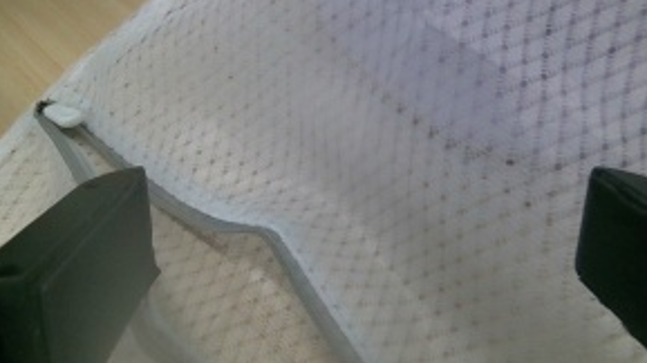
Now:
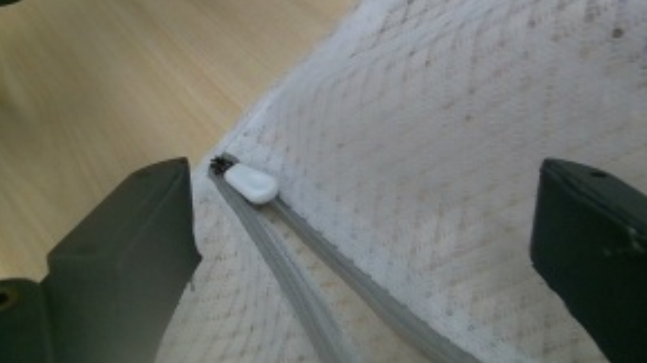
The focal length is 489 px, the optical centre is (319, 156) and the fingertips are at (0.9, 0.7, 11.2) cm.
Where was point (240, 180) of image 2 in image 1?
[54, 113]
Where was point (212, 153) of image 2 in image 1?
[38, 99]
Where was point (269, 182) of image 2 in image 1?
[75, 112]
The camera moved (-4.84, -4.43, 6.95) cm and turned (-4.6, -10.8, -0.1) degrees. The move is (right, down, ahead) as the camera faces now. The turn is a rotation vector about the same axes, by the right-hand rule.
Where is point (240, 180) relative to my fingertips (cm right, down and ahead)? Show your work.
Match in image 1: (54, 113)
Lens distortion: small
Without the rotation = (54, 113) rotated by (4.6, 10.8, 0.1) degrees = (162, 78)
Shift in y = 78 - 180 = -102 px
Pixels from centre = 78 - 156 = -78 px
Depth = (focal length * move down - pixels from centre * move ahead) / shift = (489 * (-4.43) - (-78) * 6.95) / (-102) = (-2166.27 - (-542.1)) / (-102) = -1624.17 / (-102) = 15.9 cm
Right of the camera = (x - centre x) * depth / focal length = (240 - 319) * 15.9 / 489 = -2.6 cm
Down from the camera = (y - centre y) * depth / focal length = (180 - 156) * 15.9 / 489 = 0.8 cm
Offset = (right, down, depth) - fingertips = (-2.6, 0.8, 15.9) - (0.9, 0.7, 11.2) = (-3.5, 0.1, 4.7) cm
Is that point where the fingertips would close? no
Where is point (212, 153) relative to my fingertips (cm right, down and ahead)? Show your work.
Match in image 1: (38, 99)
Lens distortion: small
Without the rotation = (38, 99) rotated by (4.6, 10.8, 0.1) degrees = (147, 65)
Shift in y = 65 - 153 = -88 px
Pixels from centre = 65 - 156 = -91 px
Depth = (focal length * move down - pixels from centre * move ahead) / shift = (489 * (-4.43) - (-91) * 6.95) / (-88) = (-2166.27 - (-632.45)) / (-88) = -1533.82 / (-88) = 17.4 cm
Right of the camera = (x - centre x) * depth / focal length = (212 - 319) * 17.4 / 489 = -3.8 cm
Down from the camera = (y - centre y) * depth / focal length = (153 - 156) * 17.4 / 489 = -0.1 cm
Offset = (right, down, depth) - fingertips = (-3.8, -0.1, 17.4) - (0.9, 0.7, 11.2) = (-4.7, -0.8, 6.2) cm
Is that point where the fingertips would close? no
